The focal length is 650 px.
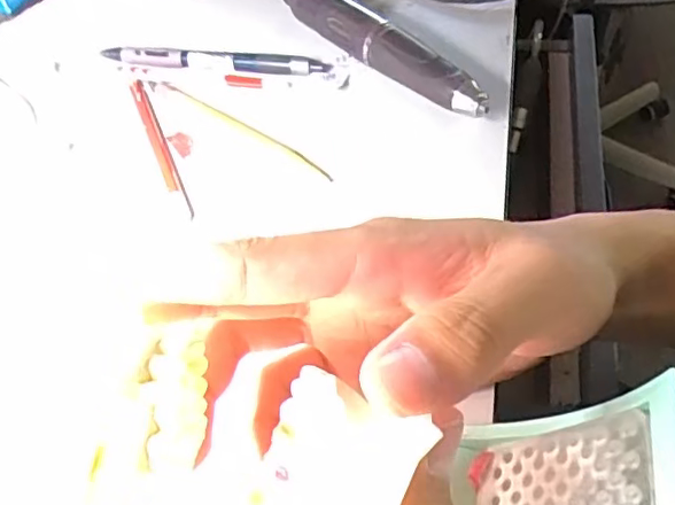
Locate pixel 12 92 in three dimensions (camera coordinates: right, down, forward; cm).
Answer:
(-20.0, -9.8, 39.8)

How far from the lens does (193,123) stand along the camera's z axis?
1.180ft

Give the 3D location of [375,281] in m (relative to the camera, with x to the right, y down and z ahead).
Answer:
(0.010, 0.008, 0.176)

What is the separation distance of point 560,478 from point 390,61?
23.9cm

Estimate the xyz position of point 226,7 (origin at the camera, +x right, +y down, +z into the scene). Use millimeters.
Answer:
(-80, -176, 465)

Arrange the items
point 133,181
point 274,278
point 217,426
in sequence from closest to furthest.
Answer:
1. point 274,278
2. point 217,426
3. point 133,181

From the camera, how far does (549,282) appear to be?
0.164m

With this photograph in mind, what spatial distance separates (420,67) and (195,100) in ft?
0.430

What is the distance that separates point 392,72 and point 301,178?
8.5 centimetres

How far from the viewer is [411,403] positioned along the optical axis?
0.461 ft

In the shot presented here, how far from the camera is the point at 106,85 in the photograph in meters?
0.390

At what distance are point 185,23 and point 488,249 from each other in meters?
0.369

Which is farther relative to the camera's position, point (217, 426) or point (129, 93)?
point (129, 93)

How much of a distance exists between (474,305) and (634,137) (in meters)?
1.718

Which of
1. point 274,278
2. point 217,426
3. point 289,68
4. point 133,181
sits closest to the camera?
point 274,278

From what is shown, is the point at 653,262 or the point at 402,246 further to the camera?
the point at 653,262

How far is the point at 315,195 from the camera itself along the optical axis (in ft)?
1.056

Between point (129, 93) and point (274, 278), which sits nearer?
point (274, 278)

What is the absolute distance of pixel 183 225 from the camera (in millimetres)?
318

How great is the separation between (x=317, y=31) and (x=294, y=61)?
0.111 ft

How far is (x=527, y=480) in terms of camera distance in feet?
0.642

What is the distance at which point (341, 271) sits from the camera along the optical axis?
0.566ft

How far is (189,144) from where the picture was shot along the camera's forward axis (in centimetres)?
35.0
